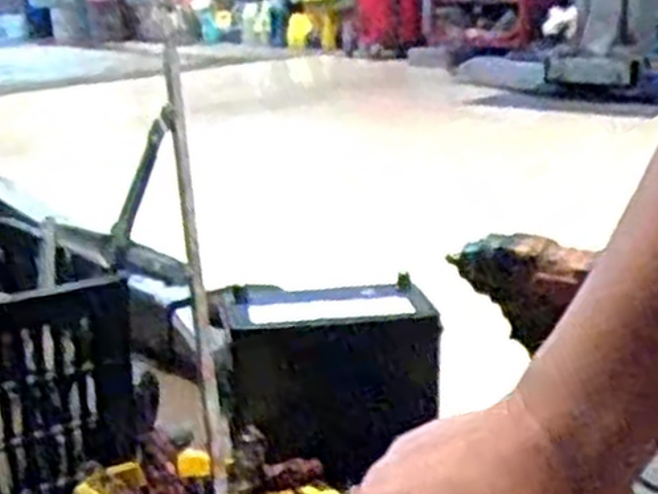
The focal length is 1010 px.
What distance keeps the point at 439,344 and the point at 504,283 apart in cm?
10.2

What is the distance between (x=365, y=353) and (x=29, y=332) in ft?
1.205

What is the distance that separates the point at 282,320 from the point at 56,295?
260 millimetres

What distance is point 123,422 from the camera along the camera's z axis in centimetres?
107.1

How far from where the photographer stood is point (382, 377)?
112.6 centimetres

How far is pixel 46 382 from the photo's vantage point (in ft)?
3.282

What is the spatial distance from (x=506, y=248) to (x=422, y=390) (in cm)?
18.8

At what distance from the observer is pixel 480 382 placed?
1118mm

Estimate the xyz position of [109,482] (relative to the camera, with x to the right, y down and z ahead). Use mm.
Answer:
(-209, 225, 941)

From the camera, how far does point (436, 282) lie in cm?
112.8

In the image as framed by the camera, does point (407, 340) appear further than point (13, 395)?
Yes

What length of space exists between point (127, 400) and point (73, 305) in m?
0.146

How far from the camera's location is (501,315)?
1111mm

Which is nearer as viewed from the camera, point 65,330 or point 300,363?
point 65,330

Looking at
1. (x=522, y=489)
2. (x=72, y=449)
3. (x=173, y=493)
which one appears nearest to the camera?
(x=522, y=489)

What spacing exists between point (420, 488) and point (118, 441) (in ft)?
2.555

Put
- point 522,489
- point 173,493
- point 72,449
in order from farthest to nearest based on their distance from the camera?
point 72,449, point 173,493, point 522,489

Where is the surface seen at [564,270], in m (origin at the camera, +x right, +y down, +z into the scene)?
(0.241, 0.024, 1.052)

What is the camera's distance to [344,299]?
1153 mm

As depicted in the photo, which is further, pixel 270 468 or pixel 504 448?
pixel 270 468

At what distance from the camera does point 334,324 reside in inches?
44.00

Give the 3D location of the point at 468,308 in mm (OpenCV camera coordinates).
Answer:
(153, 68, 1120)

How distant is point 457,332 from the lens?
1.126 m
